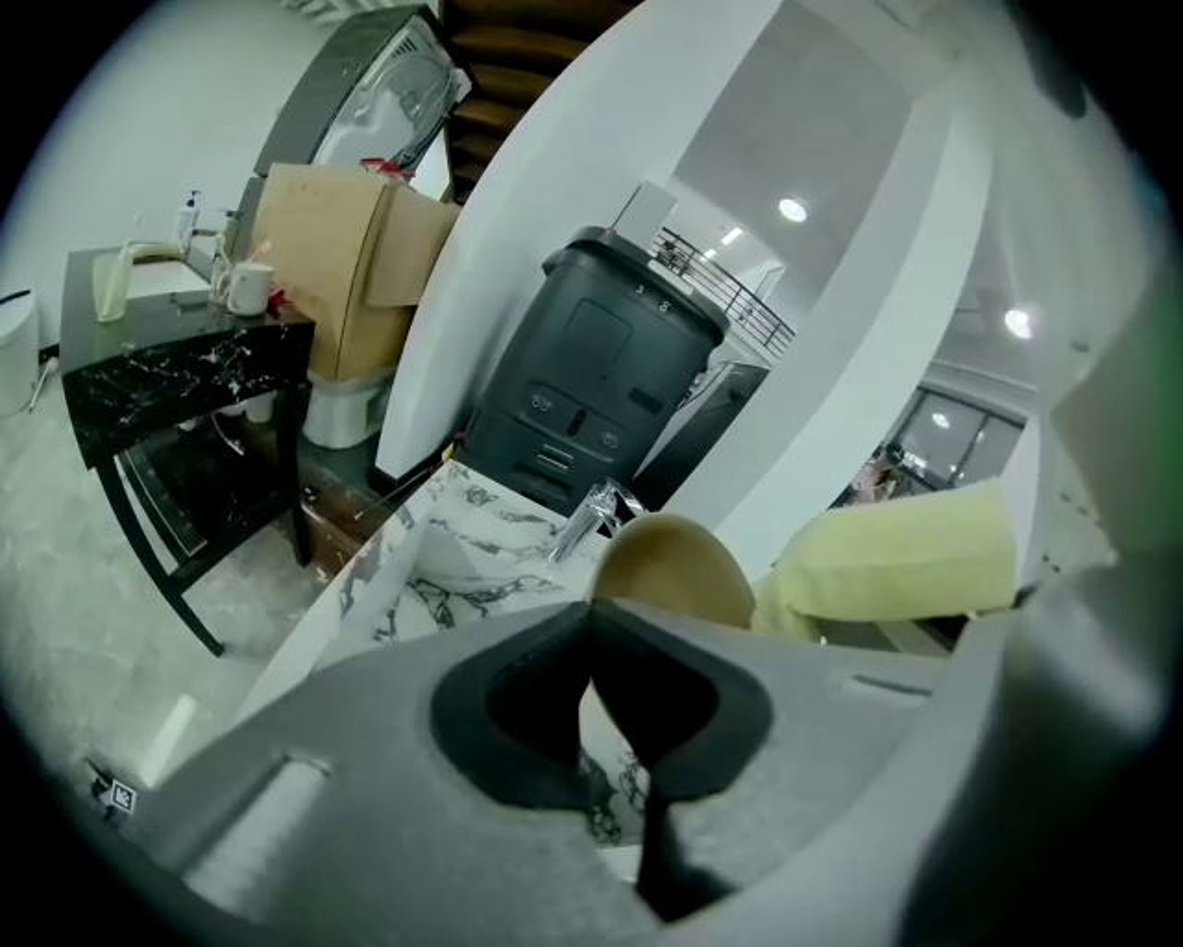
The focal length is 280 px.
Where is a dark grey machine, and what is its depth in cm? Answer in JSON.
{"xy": [605, 354], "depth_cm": 71.9}
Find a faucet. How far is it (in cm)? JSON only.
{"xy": [597, 511], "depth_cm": 37.0}
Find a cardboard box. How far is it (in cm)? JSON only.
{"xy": [359, 278], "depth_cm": 40.6}
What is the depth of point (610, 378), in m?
0.751
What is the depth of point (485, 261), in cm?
59.1
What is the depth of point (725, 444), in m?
0.680
